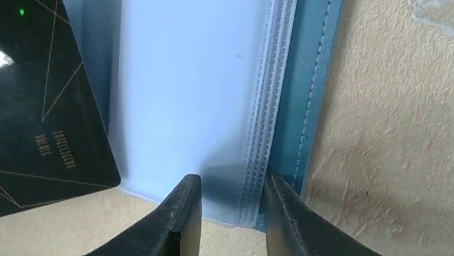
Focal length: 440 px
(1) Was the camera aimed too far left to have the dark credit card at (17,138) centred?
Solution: No.
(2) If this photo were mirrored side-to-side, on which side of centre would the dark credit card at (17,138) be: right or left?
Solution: Right.
